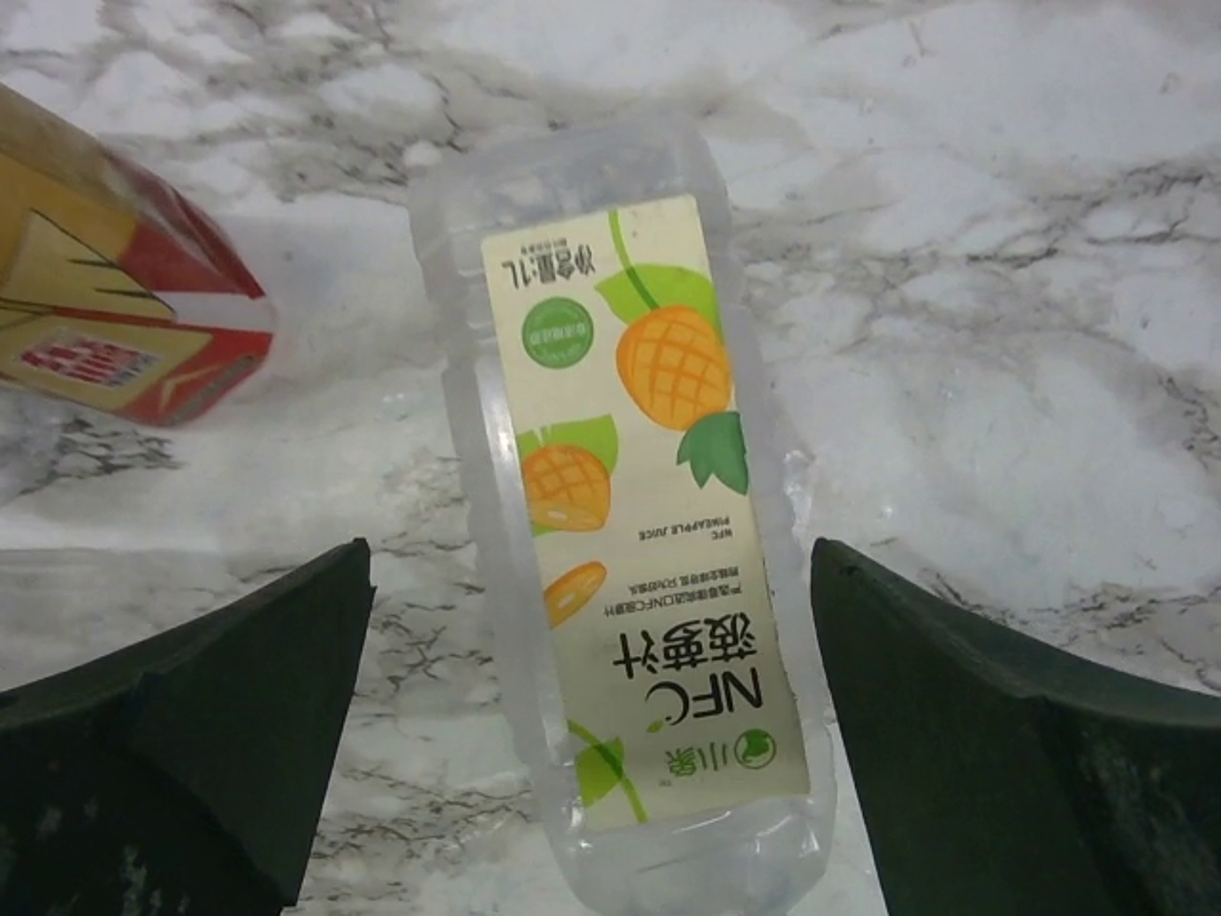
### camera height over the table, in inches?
10

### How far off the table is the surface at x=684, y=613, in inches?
3

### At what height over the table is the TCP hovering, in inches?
4

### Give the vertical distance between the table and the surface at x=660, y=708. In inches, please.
3

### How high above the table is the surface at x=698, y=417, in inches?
4

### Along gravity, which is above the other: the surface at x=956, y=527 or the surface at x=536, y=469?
surface at x=536, y=469

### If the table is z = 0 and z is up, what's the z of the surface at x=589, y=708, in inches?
3

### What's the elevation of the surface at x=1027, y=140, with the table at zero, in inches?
0

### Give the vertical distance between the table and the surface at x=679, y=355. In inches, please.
4

